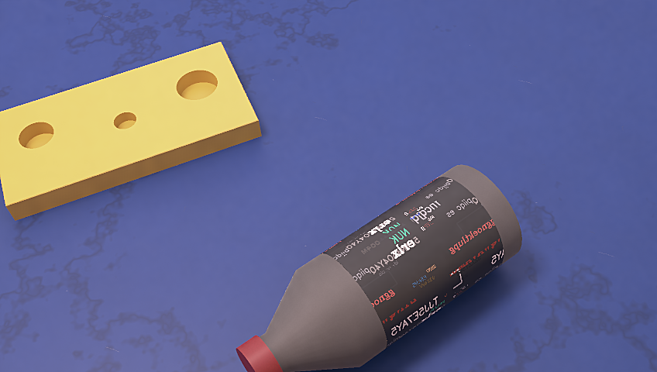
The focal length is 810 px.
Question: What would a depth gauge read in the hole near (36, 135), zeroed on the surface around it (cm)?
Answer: approx. 1.3 cm

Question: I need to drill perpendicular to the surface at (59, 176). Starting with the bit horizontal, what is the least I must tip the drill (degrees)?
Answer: approx. 90 deg

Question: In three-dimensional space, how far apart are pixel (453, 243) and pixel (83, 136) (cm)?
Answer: approx. 28.7 cm

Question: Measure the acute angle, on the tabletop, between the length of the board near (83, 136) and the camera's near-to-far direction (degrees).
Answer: approx. 73 deg

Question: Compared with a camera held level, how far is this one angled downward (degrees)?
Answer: approx. 52 deg

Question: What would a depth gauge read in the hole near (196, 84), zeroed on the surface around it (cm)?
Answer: approx. 1.3 cm

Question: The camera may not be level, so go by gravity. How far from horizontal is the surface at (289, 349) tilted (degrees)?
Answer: approx. 43 deg

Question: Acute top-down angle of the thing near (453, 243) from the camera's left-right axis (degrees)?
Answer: approx. 36 deg

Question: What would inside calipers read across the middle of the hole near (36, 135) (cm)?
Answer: approx. 2.6 cm

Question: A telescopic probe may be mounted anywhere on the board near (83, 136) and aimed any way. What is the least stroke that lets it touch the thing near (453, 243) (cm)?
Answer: approx. 13.5 cm

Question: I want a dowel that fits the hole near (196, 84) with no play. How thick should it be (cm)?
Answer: approx. 3.1 cm

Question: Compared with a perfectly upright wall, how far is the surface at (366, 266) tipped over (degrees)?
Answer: approx. 86 deg

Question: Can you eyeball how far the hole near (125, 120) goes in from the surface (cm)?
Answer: approx. 0.9 cm

